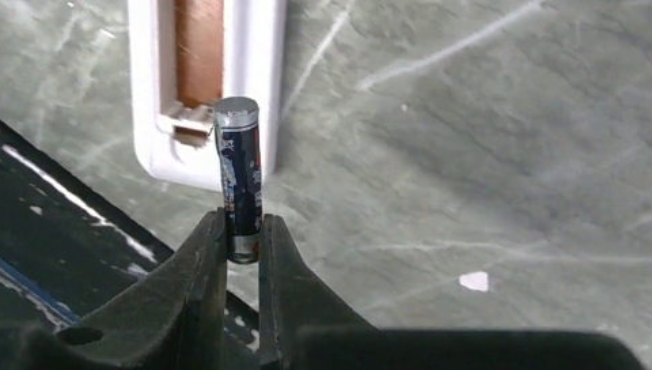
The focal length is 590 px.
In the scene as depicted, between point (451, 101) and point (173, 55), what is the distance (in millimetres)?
88

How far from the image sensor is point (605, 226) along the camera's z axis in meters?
0.20

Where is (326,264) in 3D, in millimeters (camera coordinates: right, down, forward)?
(0, 30, 225)

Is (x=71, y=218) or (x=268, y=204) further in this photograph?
(x=71, y=218)

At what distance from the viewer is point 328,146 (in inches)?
7.94

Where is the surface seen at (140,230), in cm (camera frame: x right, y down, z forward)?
(-7.7, 1.9, 23.9)

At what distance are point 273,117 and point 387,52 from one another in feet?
0.14

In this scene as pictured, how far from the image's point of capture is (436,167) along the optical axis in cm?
19.7

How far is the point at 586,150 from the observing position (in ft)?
0.61

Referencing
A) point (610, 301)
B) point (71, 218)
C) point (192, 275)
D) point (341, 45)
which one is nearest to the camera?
point (192, 275)

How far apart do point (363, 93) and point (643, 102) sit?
80mm

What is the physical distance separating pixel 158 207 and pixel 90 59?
0.06m

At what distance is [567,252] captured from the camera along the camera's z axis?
20.2 cm

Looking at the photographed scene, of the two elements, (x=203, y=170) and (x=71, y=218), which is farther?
(x=71, y=218)

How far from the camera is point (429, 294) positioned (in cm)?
22.2

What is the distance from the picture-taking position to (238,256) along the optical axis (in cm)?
10.9

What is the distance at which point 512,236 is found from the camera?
20.3cm

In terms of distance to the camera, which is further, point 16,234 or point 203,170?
point 16,234

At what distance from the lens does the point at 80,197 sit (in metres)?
0.23

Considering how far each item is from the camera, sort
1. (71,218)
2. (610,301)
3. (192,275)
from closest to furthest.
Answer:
(192,275) → (610,301) → (71,218)

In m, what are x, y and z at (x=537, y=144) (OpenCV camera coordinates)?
(0.064, -0.013, 0.187)

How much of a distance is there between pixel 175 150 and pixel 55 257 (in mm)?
106

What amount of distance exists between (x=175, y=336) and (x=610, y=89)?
0.493 ft
